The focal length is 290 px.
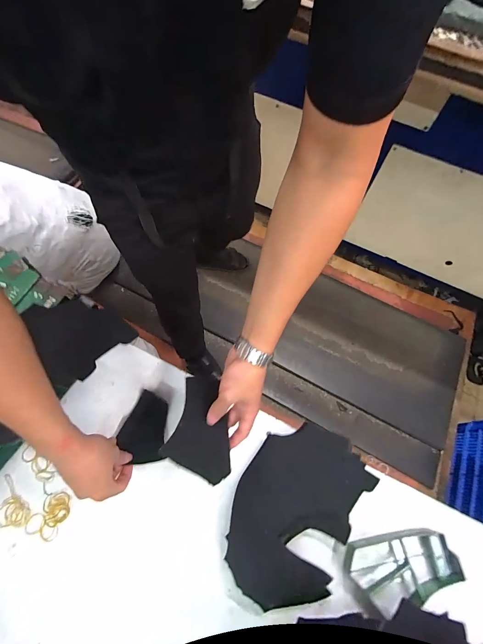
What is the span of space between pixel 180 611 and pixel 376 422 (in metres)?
0.925

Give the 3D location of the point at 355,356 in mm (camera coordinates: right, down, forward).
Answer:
(486, 148, 1242)

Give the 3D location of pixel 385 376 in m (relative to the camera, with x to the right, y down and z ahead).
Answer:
(0.606, 0.228, 1.219)

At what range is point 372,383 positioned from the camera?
1206 millimetres

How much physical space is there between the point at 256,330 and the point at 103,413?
0.353 meters

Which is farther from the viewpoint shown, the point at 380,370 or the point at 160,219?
the point at 380,370

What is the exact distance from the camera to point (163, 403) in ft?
1.746

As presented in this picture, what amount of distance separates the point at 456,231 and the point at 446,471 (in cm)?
95.9

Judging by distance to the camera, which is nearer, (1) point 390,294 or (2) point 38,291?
(2) point 38,291

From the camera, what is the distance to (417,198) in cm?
124.8

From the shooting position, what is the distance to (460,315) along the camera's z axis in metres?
1.388

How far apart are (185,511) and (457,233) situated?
142.3cm

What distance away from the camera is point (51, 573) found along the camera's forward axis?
44.6cm

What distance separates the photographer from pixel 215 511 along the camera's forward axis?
47.9 centimetres

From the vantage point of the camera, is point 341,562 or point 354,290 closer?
point 341,562

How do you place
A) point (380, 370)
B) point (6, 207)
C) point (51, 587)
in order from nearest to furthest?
point (51, 587) → point (6, 207) → point (380, 370)

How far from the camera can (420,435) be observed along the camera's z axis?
1.116 metres

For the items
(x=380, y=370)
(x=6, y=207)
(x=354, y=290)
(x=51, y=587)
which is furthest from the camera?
(x=354, y=290)

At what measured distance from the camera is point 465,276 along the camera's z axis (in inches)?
51.25

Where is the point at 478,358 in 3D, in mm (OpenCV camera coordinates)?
(1150, 179, 1408)

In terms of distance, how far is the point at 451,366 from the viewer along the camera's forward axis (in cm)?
122.0

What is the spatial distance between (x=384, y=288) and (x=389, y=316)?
17.9cm

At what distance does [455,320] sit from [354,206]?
1405 millimetres
